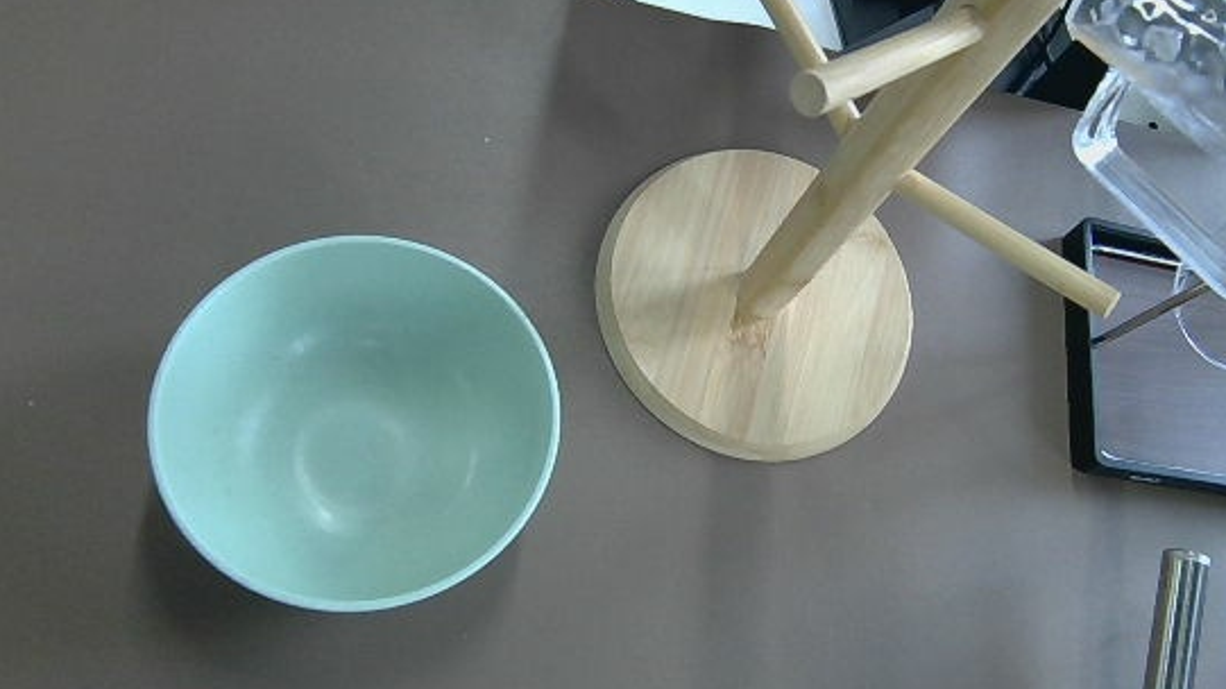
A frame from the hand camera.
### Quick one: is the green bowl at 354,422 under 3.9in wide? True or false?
False

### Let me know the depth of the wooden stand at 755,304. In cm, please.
45.4cm

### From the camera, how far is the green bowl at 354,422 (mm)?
401mm

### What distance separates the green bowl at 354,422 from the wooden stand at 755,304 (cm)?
17.1cm

